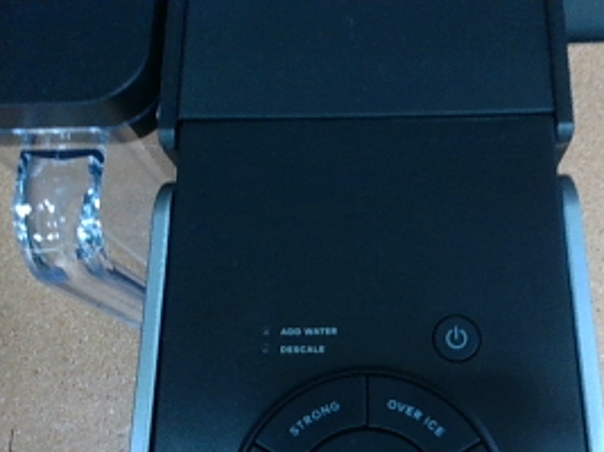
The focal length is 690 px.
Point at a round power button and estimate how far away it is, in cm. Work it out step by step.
Pixel: (455, 337)
Opposite edges: (435, 339), (478, 339)
Size in pixels = 478 − 435 = 43 px
Physical size ≈ 1.1 cm
Depth = focal length × physical size / size in pixels = 690 × 1.1 / 43 = 17.7 cm
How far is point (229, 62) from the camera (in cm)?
20.7
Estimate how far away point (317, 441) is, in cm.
17.3
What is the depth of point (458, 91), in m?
0.202
